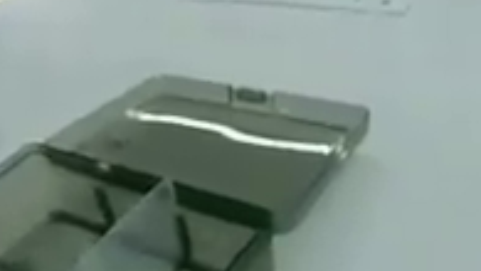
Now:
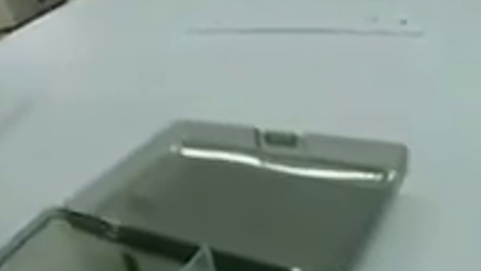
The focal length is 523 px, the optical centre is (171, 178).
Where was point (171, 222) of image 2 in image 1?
[141, 160]
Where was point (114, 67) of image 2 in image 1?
[104, 28]
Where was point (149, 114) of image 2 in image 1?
[133, 71]
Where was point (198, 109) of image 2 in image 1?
[180, 69]
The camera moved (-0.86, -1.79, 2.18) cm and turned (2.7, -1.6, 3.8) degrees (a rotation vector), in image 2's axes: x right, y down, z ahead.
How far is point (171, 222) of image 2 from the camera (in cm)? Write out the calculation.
Match in image 1: (141, 160)
Lens distortion: small
With the camera's turn undone = (141, 160) rotated by (-2.7, 1.6, -3.8) degrees = (155, 186)
Parallax in y = 186 - 222 = -36 px
Pixels from centre = 186 - 178 = 8 px
Depth = (focal length × move down - pixels from centre × move ahead) / parallax = (523 × (-1.79) - 8 × 2.18) / (-36) = (-936.17 - 17.44) / (-36) = -953.61 / (-36) = 26.5 cm
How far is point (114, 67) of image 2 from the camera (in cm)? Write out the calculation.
Match in image 1: (104, 28)
Lens distortion: too large to triangulate
Estimated depth ≈ 59.7 cm
